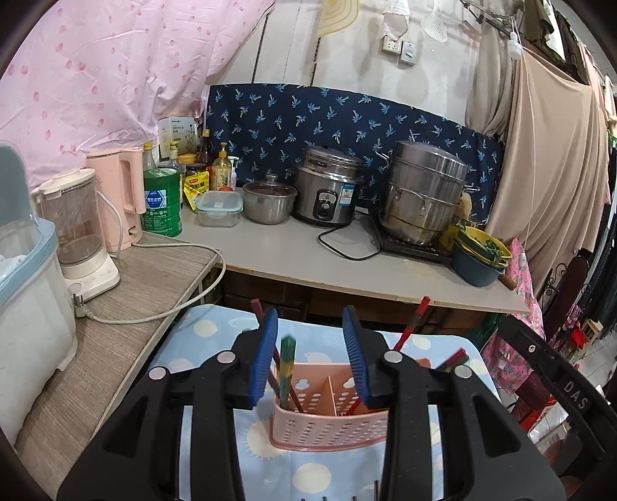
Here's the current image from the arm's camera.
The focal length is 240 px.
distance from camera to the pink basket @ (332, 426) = 192 mm
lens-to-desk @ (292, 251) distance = 656 mm
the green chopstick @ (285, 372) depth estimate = 137 mm
